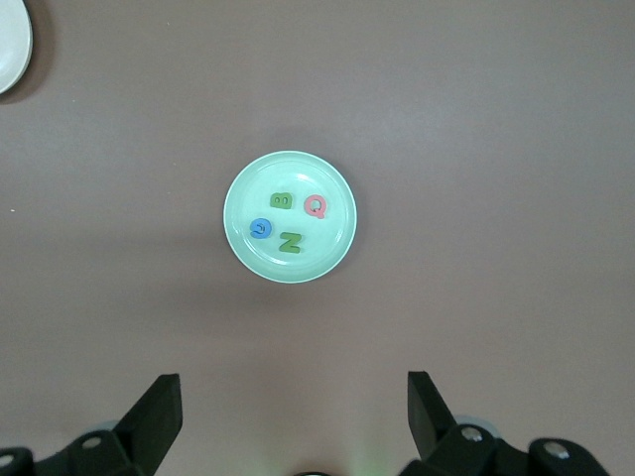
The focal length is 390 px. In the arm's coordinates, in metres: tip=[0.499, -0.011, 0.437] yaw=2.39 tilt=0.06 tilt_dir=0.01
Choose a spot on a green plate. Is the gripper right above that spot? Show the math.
Green plate: at (290, 215)
Going straight down, the gripper lands at: (322, 233)
Gap right in the image ≈ -0.049 m
Gap up in the image ≈ 0.028 m
Image right, in the arm's axes = (cos(yaw), sin(yaw)) = (cos(2.39), sin(2.39)) = (-0.731, 0.683)
Image up, in the arm's axes = (-sin(yaw), cos(yaw)) = (-0.683, -0.731)
Move = gap right * image right + gap up * image up = -0.049 * (-0.731, 0.683) + 0.028 * (-0.683, -0.731) = (0.017, -0.054) m
New position = tip + move = (0.499, -0.011) + (0.017, -0.054) = (0.516, -0.065) m
Distance to move = sqrt(0.017^2 + (-0.054)^2) = 0.057 m
Lined up (within 0.02 m)? 0.057 >= 0.02, so no
